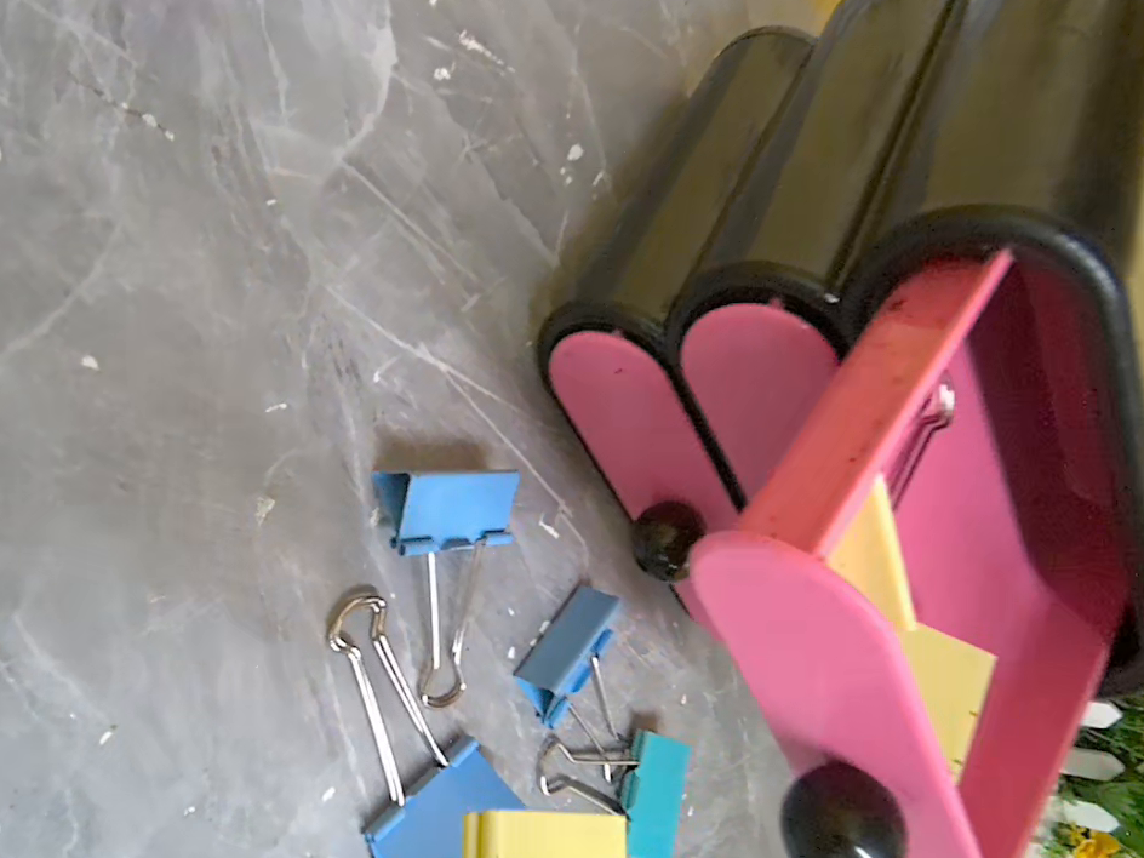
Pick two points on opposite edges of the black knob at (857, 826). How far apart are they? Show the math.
Physical size ≈ 2.9 cm
Opposite edges: (787, 849), (901, 812)
Size in pixels = sqrt((901 - 787)^2 + (849 - 812)^2) = 120 px
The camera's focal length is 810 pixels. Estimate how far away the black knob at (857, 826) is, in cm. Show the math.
Distance from the camera = focal length * physical size / size in pixels = 810 * 2.9 / 120 = 19.6 cm
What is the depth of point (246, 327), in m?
0.239
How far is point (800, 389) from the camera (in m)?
0.255
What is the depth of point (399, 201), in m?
0.279
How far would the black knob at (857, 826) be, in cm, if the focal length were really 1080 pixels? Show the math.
Distance from the camera = focal length * physical size / size in pixels = 1080 * 2.9 / 120 = 26.1 cm
